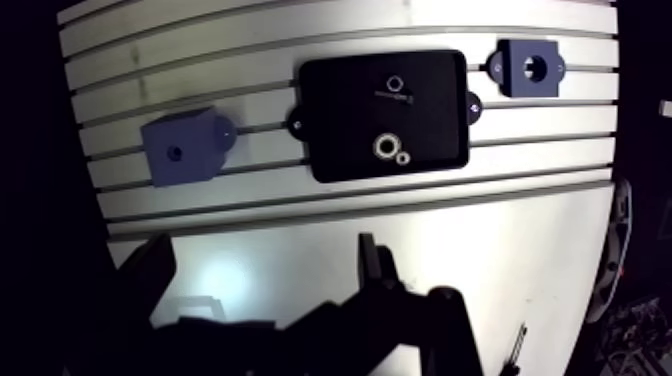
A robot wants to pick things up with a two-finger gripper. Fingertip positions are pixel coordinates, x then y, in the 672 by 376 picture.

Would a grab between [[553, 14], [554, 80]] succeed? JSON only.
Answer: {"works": false, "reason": "finger_hits_object"}

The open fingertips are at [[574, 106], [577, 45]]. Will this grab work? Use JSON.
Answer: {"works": false, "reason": "misses"}

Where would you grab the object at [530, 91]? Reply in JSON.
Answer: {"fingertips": [[527, 33], [529, 100]]}

